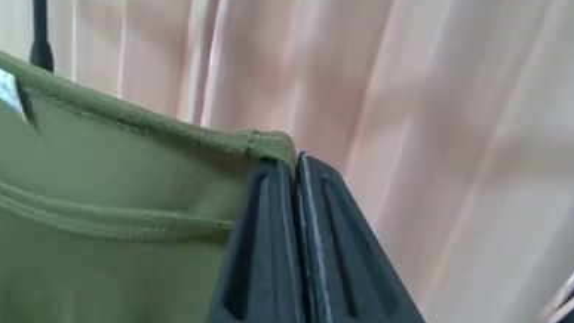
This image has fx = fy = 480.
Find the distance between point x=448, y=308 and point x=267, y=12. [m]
0.560 m
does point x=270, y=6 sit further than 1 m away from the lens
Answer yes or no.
No
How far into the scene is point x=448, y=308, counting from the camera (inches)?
31.3 in
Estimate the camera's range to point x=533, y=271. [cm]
71.4 cm
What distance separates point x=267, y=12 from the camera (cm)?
75.7 cm
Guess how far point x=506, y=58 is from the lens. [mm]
622 mm
